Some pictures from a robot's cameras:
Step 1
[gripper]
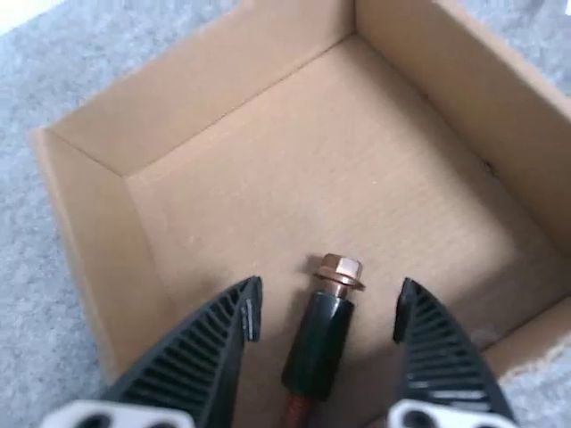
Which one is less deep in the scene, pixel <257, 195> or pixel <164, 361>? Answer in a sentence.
When pixel <257, 195> and pixel <164, 361> are compared by distance to the camera, the closer is pixel <164, 361>.
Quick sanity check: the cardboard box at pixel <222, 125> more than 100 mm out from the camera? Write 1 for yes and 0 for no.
1
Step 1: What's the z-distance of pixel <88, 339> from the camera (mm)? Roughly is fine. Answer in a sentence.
Looking through the camera, pixel <88, 339> is about 182 mm away.
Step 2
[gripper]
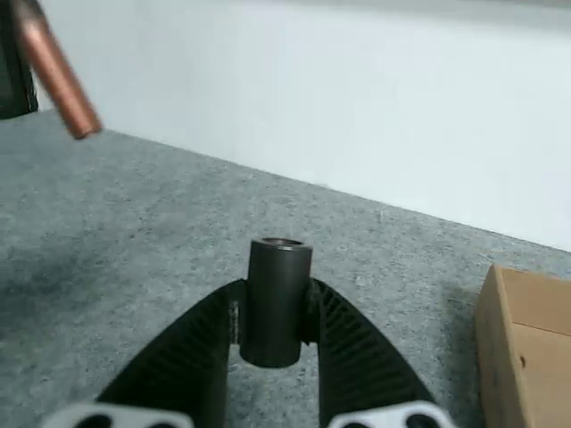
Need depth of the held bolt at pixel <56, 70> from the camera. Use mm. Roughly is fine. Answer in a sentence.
The held bolt at pixel <56, 70> appears at a camera distance of 97 mm.
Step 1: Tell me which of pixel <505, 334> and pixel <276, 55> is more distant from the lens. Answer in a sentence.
Out of pixel <505, 334> and pixel <276, 55>, the one further from the camera is pixel <276, 55>.
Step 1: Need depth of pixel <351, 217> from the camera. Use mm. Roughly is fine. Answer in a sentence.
From the lens, pixel <351, 217> is about 173 mm away.
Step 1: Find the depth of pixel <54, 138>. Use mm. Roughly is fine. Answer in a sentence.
The distance between the lens and pixel <54, 138> is 163 mm.
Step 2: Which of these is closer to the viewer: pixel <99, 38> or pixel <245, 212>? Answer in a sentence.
Between pixel <99, 38> and pixel <245, 212>, the lens is nearest to pixel <245, 212>.
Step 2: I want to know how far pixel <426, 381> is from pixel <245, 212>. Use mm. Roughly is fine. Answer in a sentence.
The distance of pixel <426, 381> from pixel <245, 212> is about 250 mm.
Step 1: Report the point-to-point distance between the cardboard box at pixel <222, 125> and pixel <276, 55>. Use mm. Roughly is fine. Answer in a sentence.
Measured point to point, the cardboard box at pixel <222, 125> and pixel <276, 55> are 44 mm apart.
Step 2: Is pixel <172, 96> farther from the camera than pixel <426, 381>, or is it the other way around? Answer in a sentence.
Seen from the camera, of pixel <172, 96> and pixel <426, 381> the further one is pixel <172, 96>.
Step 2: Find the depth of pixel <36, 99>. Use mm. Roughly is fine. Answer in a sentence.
Pixel <36, 99> appears at a camera distance of 675 mm.
